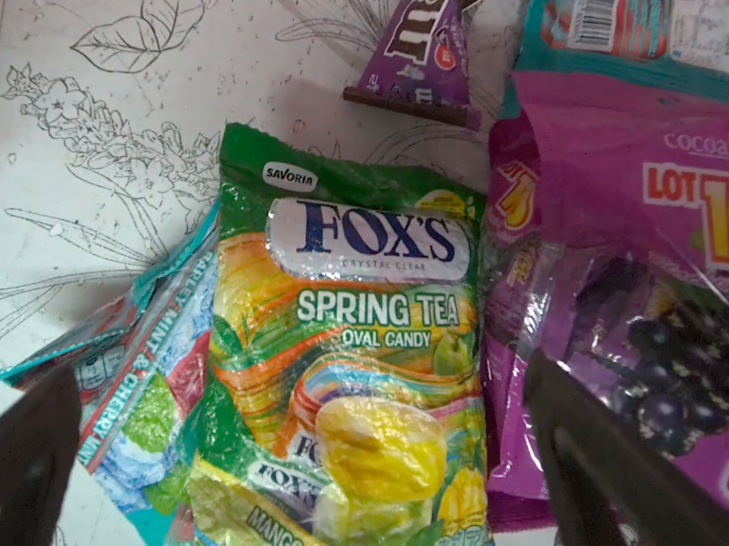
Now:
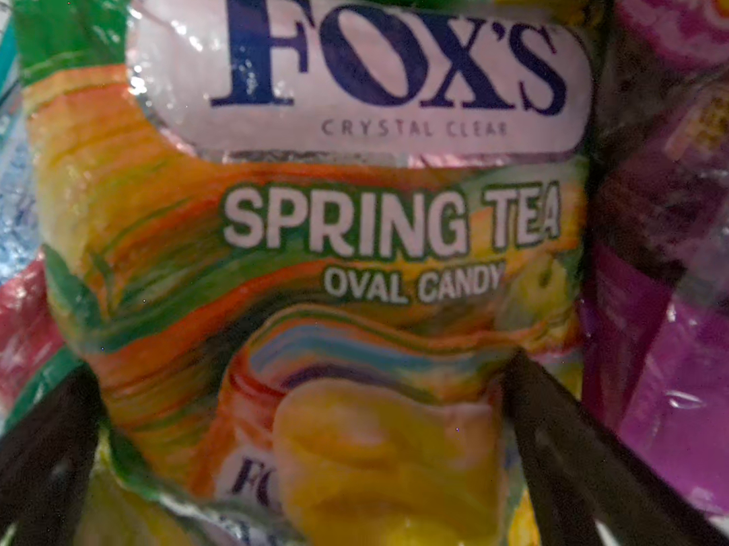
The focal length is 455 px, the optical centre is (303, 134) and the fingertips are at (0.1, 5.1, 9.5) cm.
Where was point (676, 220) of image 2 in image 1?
[514, 316]
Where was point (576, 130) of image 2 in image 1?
[461, 270]
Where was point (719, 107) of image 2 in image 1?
[523, 262]
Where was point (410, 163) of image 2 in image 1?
[380, 280]
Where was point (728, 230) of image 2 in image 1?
[530, 319]
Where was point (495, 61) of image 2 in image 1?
[418, 235]
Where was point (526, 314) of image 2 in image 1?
[450, 368]
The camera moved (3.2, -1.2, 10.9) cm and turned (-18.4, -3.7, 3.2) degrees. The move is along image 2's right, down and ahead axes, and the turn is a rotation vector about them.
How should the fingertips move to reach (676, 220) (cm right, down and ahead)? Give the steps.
Match in image 1: (514, 316)
Lens distortion: small
With the camera's turn undone = (514, 316) rotated by (18.4, 3.7, -3.2) degrees = (541, 152)
Disparity in x = 541 - 676 = -135 px
Pixels from centre = 541 - 303 = 238 px
Depth = (focal length * move right - pixels from centre * move ahead) / disparity = (455 * 3.2 - 238 * 10.9) / (-135) = (1456 - 2594.2) / (-135) = -1138.2 / (-135) = 8.4 cm
Right of the camera = (x - centre x) * depth / focal length = (676 - 303) * 8.4 / 455 = 6.9 cm
Down from the camera = (y - centre y) * depth / focal length = (220 - 134) * 8.4 / 455 = 1.6 cm
From the fingertips = (right, down, depth) - fingertips = (6.9, 1.6, 8.4) - (0.1, 5.1, 9.5) = (6.8, -3.5, -1.1) cm
Between the fingers? no
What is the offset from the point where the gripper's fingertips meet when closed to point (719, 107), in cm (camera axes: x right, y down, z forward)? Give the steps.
Match in image 1: (523, 262)
Lens distortion: small
With the camera's turn undone = (523, 262) rotated by (18.4, 3.7, -3.2) degrees = (555, 101)
Disparity in x = 555 - 719 = -164 px
Pixels from centre = 555 - 303 = 252 px
Depth = (focal length * move right - pixels from centre * move ahead) / disparity = (455 * 3.2 - 252 * 10.9) / (-164) = (1456 - 2746.8) / (-164) = -1290.8 / (-164) = 7.9 cm
Right of the camera = (x - centre x) * depth / focal length = (719 - 303) * 7.9 / 455 = 7.2 cm
Down from the camera = (y - centre y) * depth / focal length = (107 - 134) * 7.9 / 455 = -0.5 cm
From the fingertips = (right, down, depth) - fingertips = (7.2, -0.5, 7.9) - (0.1, 5.1, 9.5) = (7.1, -5.6, -1.6) cm
Between the fingers? no
